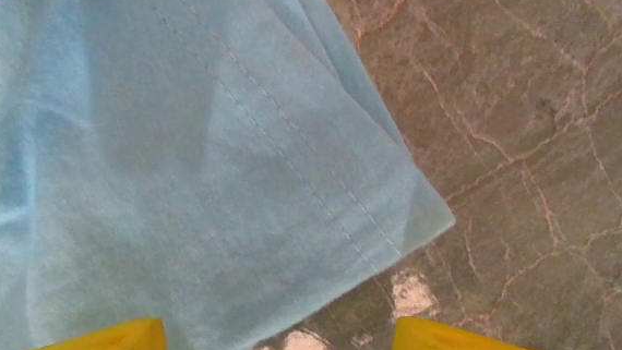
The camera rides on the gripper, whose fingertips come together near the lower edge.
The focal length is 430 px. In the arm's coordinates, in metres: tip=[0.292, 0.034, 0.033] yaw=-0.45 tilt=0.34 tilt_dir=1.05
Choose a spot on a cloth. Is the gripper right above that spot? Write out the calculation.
Cloth: at (163, 139)
Spot straight below the gripper: (278, 302)
Gap right in the picture ≈ -0.028 m
Gap up in the picture ≈ 0.043 m
Picture right, in the arm's axes = (cos(yaw), sin(yaw)) = (cos(-0.45), sin(-0.45)) = (0.900, -0.435)
Picture up, in the arm's axes = (-sin(yaw), cos(yaw)) = (0.435, 0.900)
Move = gap right × picture right + gap up × picture up = -0.028 × (0.900, -0.435) + 0.043 × (0.435, 0.900) = (-0.006, 0.051) m
Goal = tip + move = (0.292, 0.034) + (-0.006, 0.051) = (0.286, 0.085) m
Length of the move = √((-0.006)² + 0.051²) = 0.051 m
Lined up (within 0.02 m)? 0.051 ≥ 0.02, so no
